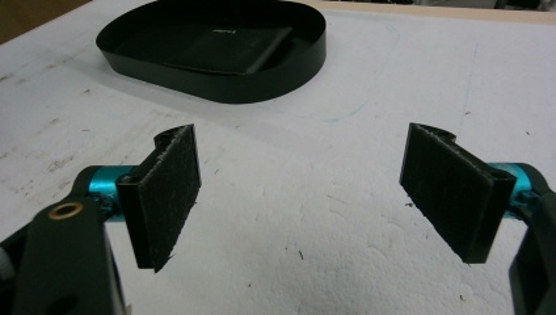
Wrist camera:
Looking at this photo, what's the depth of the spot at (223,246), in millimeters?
169 mm
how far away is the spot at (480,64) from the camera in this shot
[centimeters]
24.6 cm
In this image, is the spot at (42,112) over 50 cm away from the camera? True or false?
false
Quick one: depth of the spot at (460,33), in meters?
0.284 m
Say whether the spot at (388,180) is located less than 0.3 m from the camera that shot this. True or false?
true
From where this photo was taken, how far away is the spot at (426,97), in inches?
9.0 in
